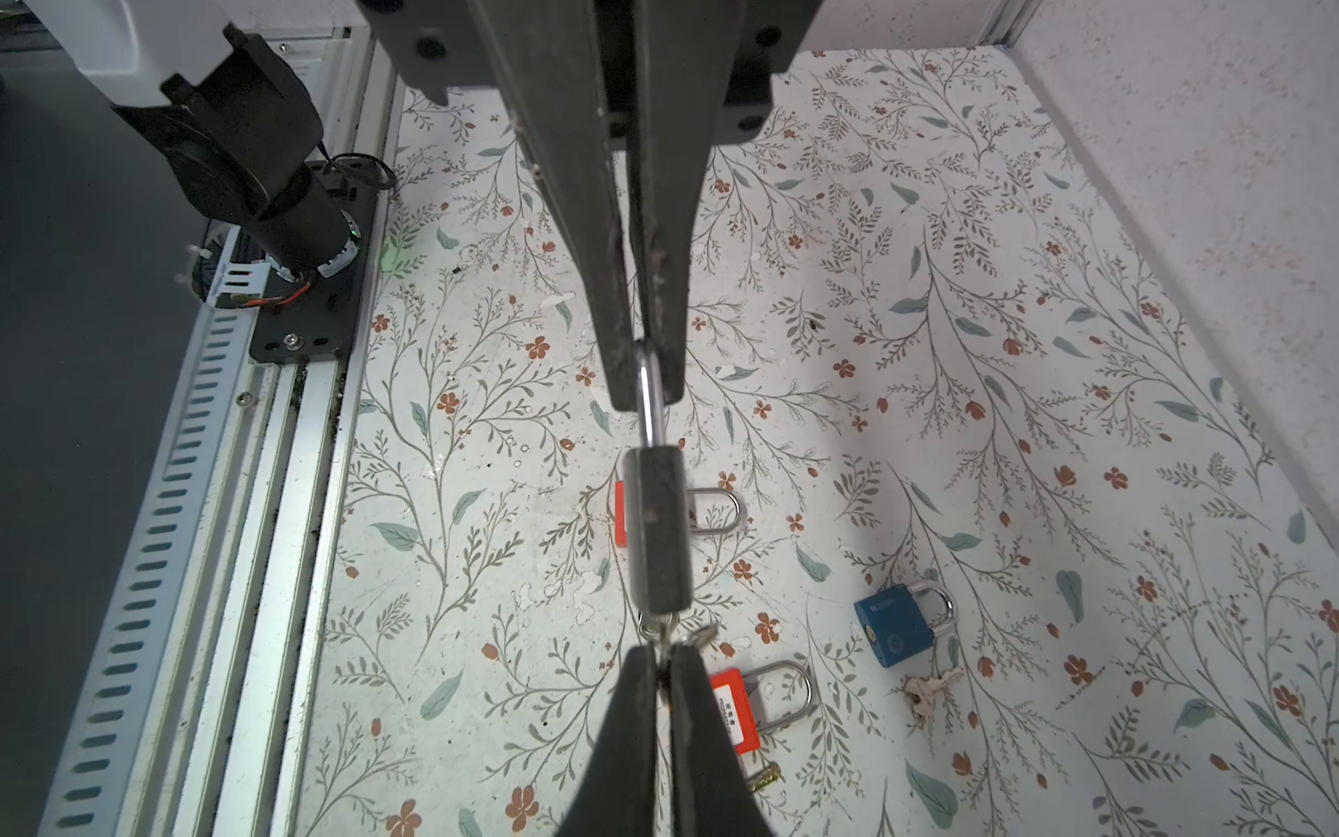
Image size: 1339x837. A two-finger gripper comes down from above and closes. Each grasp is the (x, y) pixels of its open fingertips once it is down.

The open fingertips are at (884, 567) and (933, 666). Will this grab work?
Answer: Yes

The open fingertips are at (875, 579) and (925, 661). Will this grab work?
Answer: Yes

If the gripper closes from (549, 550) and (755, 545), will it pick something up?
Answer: Yes

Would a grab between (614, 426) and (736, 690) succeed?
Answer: No

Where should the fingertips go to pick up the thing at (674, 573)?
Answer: [[579, 562], [727, 552]]

